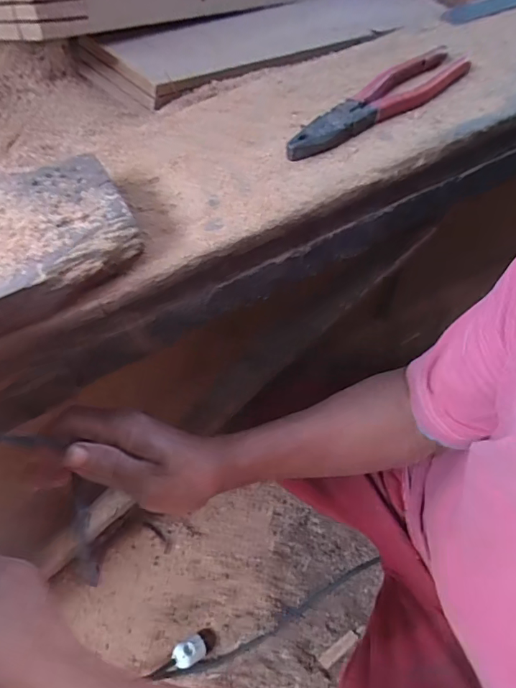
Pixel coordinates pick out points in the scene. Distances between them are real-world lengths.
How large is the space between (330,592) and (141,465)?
0.587 metres

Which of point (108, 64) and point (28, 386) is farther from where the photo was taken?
point (108, 64)

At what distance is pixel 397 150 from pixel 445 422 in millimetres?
222

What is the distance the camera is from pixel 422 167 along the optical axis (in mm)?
391

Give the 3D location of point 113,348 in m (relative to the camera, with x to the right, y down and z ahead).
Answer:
(-0.109, 0.004, 0.365)

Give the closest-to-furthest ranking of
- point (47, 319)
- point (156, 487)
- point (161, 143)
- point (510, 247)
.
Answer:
point (47, 319) → point (156, 487) → point (161, 143) → point (510, 247)

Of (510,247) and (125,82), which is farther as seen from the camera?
(510,247)

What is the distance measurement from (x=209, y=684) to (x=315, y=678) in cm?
16.2

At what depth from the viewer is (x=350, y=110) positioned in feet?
1.285

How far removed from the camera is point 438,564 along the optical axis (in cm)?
42.0

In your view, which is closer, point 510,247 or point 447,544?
point 447,544

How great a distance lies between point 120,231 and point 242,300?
0.408ft

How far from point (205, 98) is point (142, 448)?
1.056 ft

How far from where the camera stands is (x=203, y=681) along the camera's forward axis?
0.734 m

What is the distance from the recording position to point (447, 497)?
0.423m

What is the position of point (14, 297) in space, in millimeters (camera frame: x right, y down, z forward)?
(-146, -28, 289)

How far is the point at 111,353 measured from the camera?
0.368m

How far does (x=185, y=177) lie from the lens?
379mm

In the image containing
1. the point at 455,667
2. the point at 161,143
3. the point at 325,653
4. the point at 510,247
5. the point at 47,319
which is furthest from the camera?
the point at 510,247

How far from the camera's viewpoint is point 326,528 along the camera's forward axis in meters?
0.840

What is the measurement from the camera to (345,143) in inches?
15.18

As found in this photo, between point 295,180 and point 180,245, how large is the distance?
105mm

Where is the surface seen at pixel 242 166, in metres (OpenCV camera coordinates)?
(-0.012, -0.140, 0.382)
